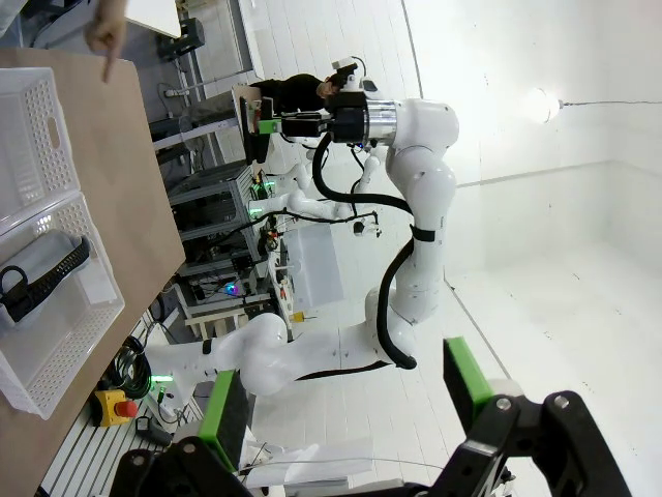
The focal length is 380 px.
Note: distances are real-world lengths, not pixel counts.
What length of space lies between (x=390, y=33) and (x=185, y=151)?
2111mm

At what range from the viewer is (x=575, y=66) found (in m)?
2.997

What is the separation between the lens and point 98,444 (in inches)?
24.92

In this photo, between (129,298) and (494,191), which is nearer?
(129,298)

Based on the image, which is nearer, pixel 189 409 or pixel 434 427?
pixel 189 409

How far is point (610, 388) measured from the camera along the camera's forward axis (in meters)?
2.027

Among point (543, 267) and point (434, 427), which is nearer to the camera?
point (434, 427)

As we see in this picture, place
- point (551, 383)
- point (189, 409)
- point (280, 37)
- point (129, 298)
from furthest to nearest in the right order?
point (280, 37) > point (551, 383) > point (189, 409) > point (129, 298)

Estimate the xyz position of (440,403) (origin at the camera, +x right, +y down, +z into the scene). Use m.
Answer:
(0.855, 1.084, 2.550)

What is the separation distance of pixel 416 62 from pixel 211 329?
117.93 inches

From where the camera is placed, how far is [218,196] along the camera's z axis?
2.527 metres

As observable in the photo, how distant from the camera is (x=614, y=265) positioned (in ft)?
10.771

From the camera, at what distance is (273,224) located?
8.882 feet

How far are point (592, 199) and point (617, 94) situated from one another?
1.301m

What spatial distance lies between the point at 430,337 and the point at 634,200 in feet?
9.312

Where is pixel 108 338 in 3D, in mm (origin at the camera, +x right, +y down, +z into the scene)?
(-407, 153, 615)

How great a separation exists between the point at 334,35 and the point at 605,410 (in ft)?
12.263

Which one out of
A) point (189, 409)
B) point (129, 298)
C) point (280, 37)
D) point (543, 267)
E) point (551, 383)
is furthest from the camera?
point (543, 267)

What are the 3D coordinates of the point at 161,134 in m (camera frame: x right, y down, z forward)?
(-1.075, -0.809, 2.236)

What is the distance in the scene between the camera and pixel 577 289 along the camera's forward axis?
319.7cm

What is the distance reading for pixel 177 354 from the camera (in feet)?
2.916

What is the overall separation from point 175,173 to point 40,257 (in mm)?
2654

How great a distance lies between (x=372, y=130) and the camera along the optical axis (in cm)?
61.0
